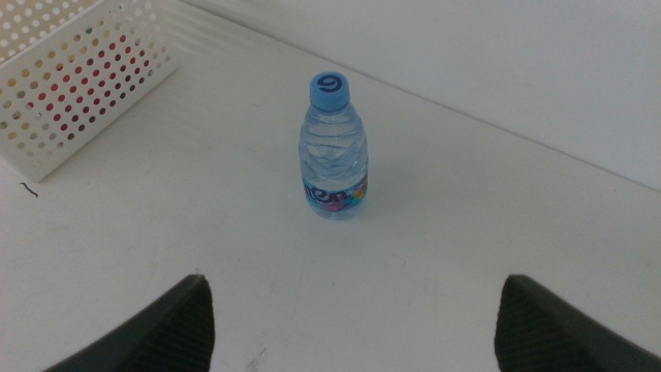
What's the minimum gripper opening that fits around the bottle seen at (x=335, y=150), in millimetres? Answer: Around 60 mm.
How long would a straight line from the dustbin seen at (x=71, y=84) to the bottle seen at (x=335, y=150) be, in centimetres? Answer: Around 29.7 cm.
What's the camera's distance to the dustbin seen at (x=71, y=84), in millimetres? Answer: Around 487 mm.
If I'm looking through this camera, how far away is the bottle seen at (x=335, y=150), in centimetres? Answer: Around 39.4 cm.
